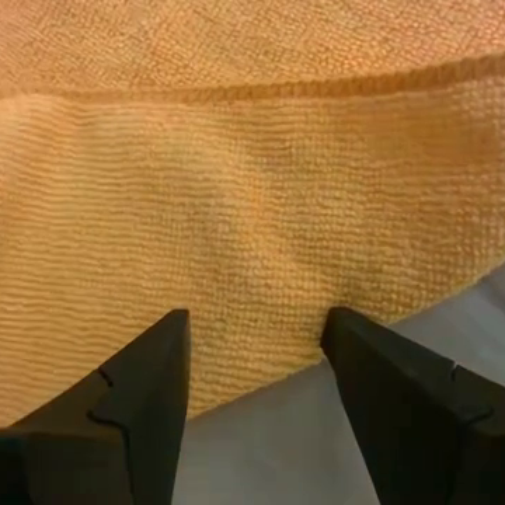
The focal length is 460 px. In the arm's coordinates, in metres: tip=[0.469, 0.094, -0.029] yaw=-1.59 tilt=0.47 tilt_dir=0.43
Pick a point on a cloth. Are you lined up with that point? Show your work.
Cloth: pixel (77, 166)
Where the gripper would land: (273, 330)
Offset right in the image ≈ -0.054 m
Offset up in the image ≈ 0.043 m
Image right, in the arm's axes = (cos(yaw), sin(yaw)) = (cos(-1.59), sin(-1.59)) = (-0.019, -1.000)
Image up, in the arm's axes = (-sin(yaw), cos(yaw)) = (1.000, -0.019)
Move = offset right · image right + offset up · image up = -0.054 · (-0.019, -1.000) + 0.043 · (1.000, -0.019) = (0.044, 0.053) m
Goal = tip + move = (0.469, 0.094) + (0.044, 0.053) = (0.513, 0.147) m
Length of the move = √(0.044² + 0.053²) = 0.069 m
Lined up (within 0.02 m)? 0.069 ≥ 0.02, so no
